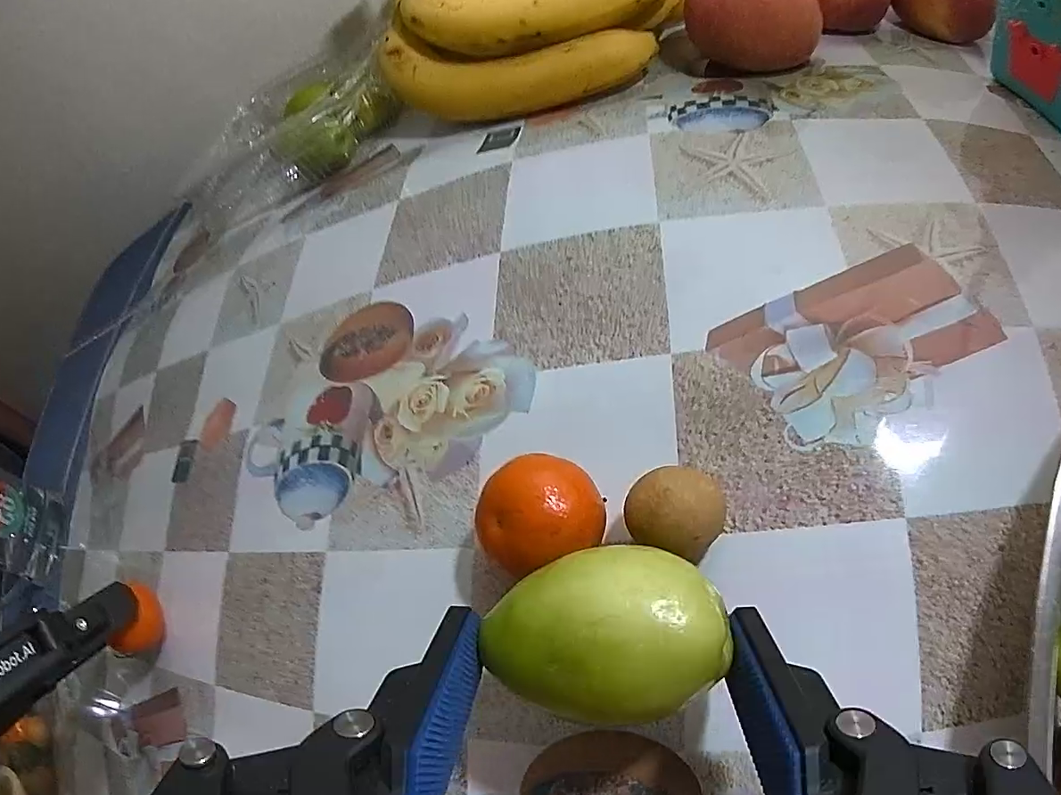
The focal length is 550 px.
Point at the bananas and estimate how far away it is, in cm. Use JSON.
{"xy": [538, 18], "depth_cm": 20.5}
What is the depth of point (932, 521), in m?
0.137
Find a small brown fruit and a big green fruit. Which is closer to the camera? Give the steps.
Small brown fruit: at (676, 511), depth ≈ 13.8 cm
Big green fruit: at (604, 633), depth ≈ 10.0 cm
Depths: 10.0 < 13.8
Closer: big green fruit
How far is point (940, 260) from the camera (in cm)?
16.0
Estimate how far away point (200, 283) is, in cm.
30.2
